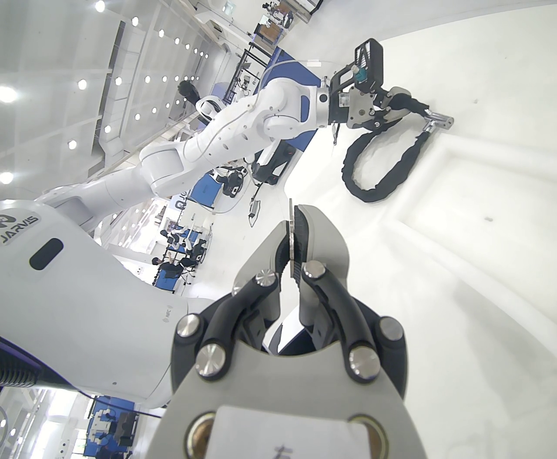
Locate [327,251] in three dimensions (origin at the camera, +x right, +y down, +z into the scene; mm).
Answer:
(20, 15, 100)

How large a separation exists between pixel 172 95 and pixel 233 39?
2.326m

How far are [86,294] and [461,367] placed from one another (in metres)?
0.541

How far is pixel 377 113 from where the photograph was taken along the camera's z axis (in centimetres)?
39.2

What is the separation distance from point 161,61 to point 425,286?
7.057 meters

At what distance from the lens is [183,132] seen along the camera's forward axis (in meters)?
5.776

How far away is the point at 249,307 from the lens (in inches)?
2.95

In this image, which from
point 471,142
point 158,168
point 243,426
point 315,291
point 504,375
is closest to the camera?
point 243,426

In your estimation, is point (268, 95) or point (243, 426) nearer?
point (243, 426)

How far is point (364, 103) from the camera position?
1.262 ft

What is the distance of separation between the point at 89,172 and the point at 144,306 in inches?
224.38

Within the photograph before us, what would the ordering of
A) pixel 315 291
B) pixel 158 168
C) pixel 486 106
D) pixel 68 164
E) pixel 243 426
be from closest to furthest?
pixel 243 426, pixel 315 291, pixel 486 106, pixel 158 168, pixel 68 164

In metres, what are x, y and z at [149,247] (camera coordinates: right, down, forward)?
(-3.124, 0.646, 4.639)

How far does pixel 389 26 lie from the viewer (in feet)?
6.305

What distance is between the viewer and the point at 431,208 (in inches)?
11.98

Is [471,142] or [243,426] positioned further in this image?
[471,142]

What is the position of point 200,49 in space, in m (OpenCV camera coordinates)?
(-2.455, -4.890, 5.704)

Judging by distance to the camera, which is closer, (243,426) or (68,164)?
(243,426)

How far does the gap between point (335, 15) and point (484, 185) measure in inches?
198.80

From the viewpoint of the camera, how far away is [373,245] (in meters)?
0.383

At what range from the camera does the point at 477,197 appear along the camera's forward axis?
0.259 metres

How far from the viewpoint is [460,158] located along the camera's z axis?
292 millimetres

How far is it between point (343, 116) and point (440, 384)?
0.427 m
